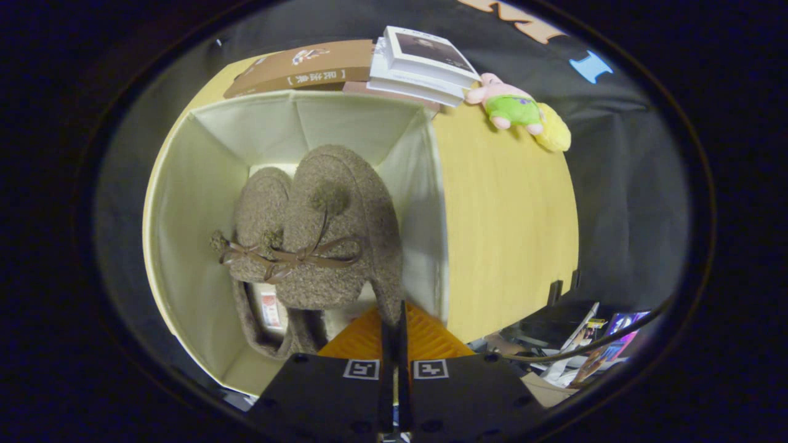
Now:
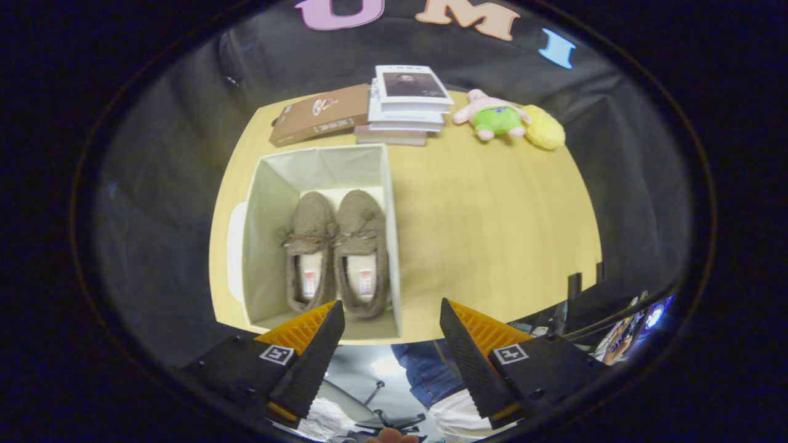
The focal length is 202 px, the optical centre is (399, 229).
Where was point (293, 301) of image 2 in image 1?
[257, 345]
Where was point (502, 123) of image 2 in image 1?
[522, 116]
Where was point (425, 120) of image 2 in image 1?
[443, 90]
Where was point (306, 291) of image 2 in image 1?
[269, 322]
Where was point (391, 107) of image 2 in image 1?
[404, 66]
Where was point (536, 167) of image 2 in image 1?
[538, 168]
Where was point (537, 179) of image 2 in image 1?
[539, 181]
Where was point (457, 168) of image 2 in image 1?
[464, 155]
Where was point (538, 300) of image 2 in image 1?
[525, 311]
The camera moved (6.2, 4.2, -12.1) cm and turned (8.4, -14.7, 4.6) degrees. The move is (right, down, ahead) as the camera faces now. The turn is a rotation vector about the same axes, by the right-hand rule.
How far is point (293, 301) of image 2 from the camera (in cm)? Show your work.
Same point in image 1: (257, 345)
Lens distortion: too large to triangulate
Depth by eye ~ 26.2 cm
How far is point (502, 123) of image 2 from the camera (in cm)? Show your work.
Same point in image 1: (522, 116)
Lens distortion: too large to triangulate
Depth by eye ~ 39.8 cm
